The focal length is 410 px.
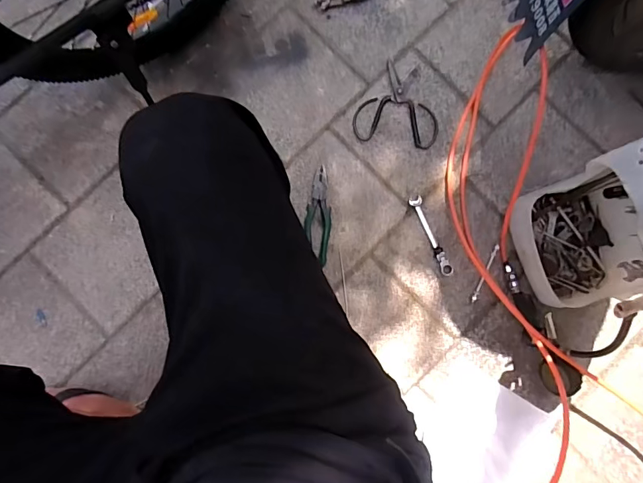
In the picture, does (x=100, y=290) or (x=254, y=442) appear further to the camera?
(x=100, y=290)

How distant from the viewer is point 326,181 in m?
0.859

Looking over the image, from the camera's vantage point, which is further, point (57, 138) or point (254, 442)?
point (57, 138)

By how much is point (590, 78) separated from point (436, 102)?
33.1 centimetres

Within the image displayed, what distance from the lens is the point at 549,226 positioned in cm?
83.1

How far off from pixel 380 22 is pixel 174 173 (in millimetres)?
719

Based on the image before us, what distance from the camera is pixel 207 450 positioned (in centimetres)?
35.3

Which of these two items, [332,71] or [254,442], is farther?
[332,71]

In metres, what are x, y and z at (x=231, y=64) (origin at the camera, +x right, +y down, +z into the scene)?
(-0.191, -0.378, 0.883)

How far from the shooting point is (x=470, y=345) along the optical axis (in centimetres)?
84.3

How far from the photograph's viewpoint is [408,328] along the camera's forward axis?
2.788ft

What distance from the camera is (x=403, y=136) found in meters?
0.875

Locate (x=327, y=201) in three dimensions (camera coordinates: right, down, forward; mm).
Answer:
(13, -83, 861)

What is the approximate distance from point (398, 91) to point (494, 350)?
1.862ft

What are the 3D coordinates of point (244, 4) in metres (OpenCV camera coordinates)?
(-0.164, -0.503, 0.882)

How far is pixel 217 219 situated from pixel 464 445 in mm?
701

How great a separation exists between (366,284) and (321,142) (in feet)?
1.022

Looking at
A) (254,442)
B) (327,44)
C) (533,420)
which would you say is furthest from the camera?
(327,44)

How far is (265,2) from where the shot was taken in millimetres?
886

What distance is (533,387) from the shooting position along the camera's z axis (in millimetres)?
830

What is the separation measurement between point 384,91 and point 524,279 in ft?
1.580

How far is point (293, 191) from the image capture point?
0.875 meters

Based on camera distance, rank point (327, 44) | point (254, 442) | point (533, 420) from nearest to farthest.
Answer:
1. point (254, 442)
2. point (533, 420)
3. point (327, 44)
